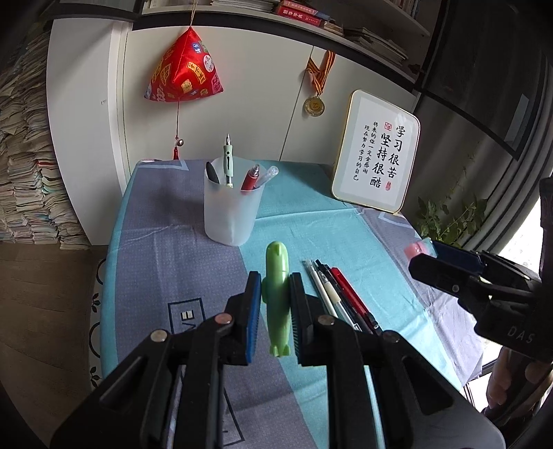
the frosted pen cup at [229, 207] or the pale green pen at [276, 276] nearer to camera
The pale green pen.
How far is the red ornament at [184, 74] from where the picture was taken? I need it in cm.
31 centimeters.
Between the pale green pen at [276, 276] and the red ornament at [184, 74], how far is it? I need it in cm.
42 centimeters.
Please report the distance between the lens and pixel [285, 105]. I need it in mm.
572 millimeters.
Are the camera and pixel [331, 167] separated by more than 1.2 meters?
No.
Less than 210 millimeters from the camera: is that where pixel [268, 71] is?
No.
